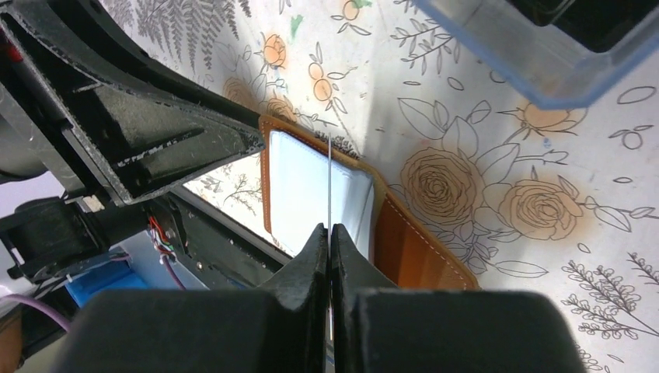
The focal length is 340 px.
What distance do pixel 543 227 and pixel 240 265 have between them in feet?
0.936

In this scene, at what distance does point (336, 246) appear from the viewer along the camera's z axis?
0.114 metres

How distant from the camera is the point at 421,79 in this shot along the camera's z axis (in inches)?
5.49

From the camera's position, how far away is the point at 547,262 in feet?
0.447

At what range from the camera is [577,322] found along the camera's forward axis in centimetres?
13.8

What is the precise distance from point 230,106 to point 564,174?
175mm

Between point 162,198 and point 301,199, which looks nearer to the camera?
point 301,199

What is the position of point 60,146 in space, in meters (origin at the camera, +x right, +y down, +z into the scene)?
(-0.135, -0.022, 0.164)

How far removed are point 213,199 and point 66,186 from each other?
0.154 meters

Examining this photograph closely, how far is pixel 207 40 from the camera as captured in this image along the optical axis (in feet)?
0.737

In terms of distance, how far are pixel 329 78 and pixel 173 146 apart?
9.4cm

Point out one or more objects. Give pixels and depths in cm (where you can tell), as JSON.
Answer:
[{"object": "clear plastic box", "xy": [536, 54]}, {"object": "pale blue-grey sleeves", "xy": [299, 186], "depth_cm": 20.8}, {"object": "brown leather card holder", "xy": [408, 245], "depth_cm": 17.0}]

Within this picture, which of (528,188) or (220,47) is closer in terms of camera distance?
(528,188)

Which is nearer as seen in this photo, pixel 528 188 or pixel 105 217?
pixel 528 188

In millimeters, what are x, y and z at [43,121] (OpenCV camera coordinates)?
(-138, -33, 158)

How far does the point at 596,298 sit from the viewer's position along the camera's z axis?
129 mm

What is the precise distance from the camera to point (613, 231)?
117 millimetres

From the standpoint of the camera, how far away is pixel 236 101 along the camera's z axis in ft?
0.762
